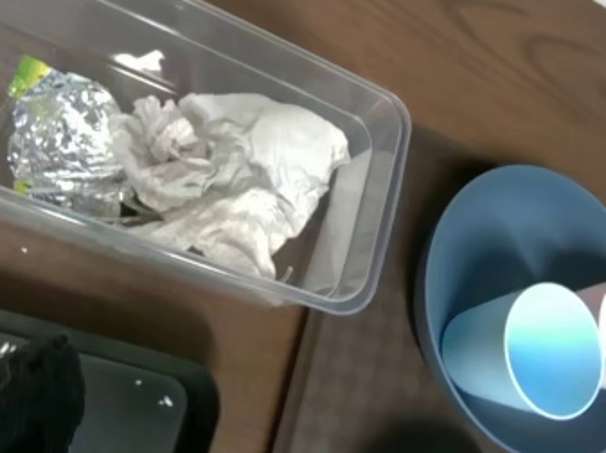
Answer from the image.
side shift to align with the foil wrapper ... 15.8 centimeters to the left
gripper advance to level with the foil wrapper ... 21.9 centimeters
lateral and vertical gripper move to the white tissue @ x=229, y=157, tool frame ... 7.1 centimeters to the left / 8.3 centimeters down
